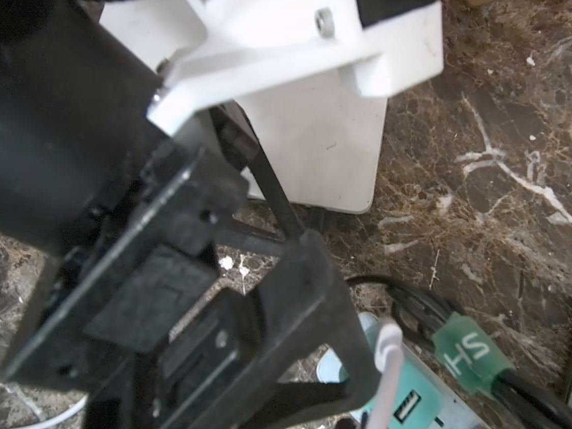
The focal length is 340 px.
**How far apart are the spot at 446,285 and the spot at 408,164 in real space, point to point?**
About 3.2 inches

**Tell me the distance from the viewpoint to the spot at 497,167.**
About 8.2 inches

**Guess how far the spot at 288,326 is from the lens.**
About 2.8 inches

**closest to cam between the spot at 554,56 and the spot at 301,385?**
The spot at 301,385

**How far from the camera would you say the spot at 408,164 is?**
About 8.8 inches

**Does the spot at 206,368 appear deeper in the image than the spot at 446,285?**
No

